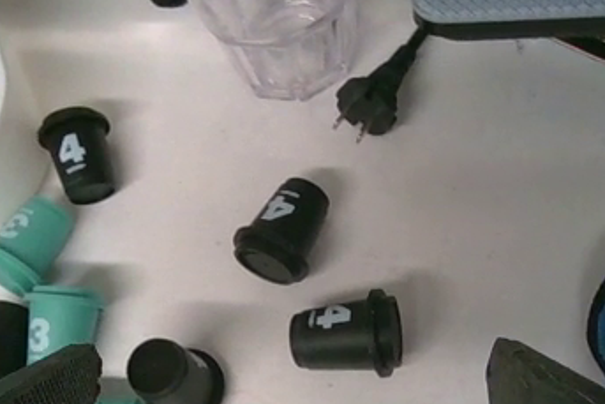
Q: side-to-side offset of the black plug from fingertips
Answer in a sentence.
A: The lateral offset of the black plug from the gripper fingertips is 40 mm to the right.
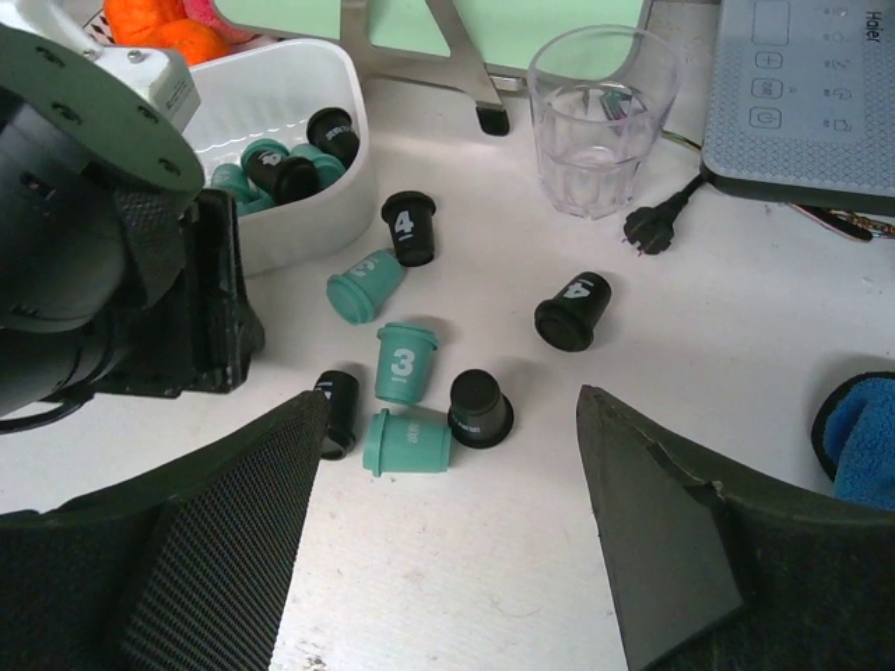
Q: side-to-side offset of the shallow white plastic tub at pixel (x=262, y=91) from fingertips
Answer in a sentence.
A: The lateral offset of the shallow white plastic tub from the gripper fingertips is 139 mm to the left.
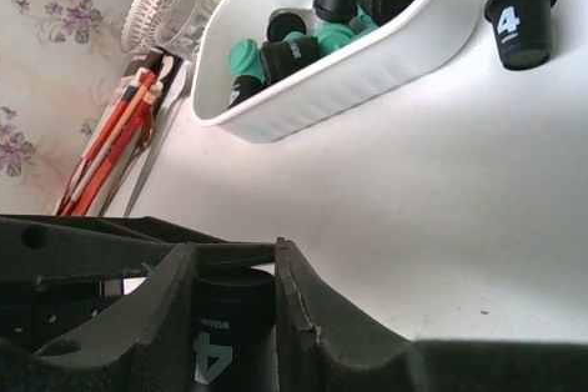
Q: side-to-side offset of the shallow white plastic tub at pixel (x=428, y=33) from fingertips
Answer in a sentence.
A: The lateral offset of the shallow white plastic tub from the gripper fingertips is 121 mm to the right.
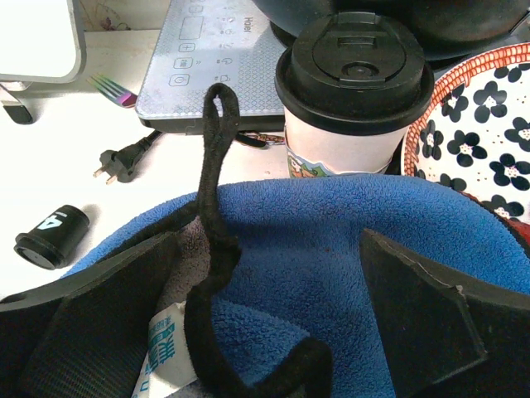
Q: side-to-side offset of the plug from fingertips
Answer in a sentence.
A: The lateral offset of the plug from the gripper fingertips is 117 mm to the left.
